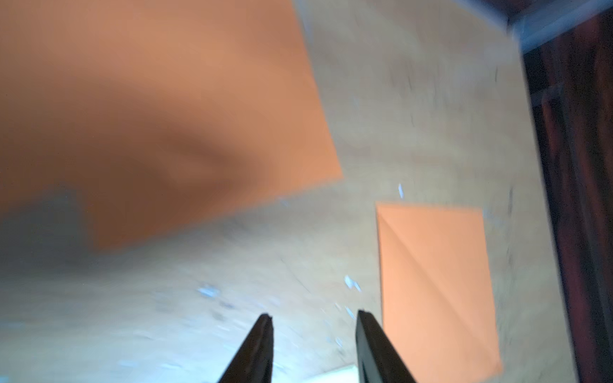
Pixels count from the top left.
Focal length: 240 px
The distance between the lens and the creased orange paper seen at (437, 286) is 0.27 m.
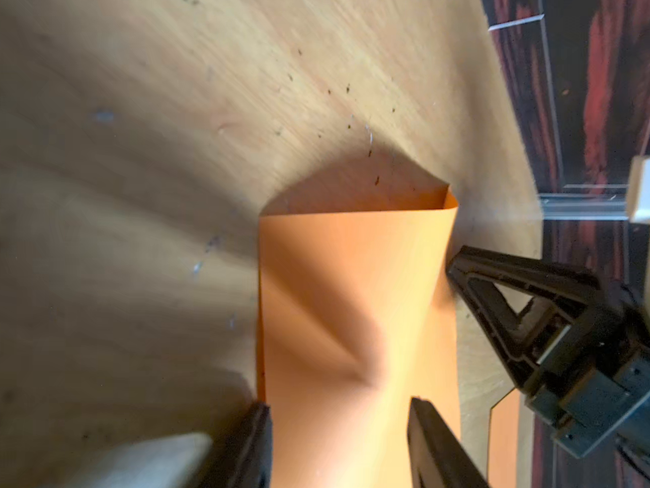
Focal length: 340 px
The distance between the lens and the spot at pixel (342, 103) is 0.13 m.
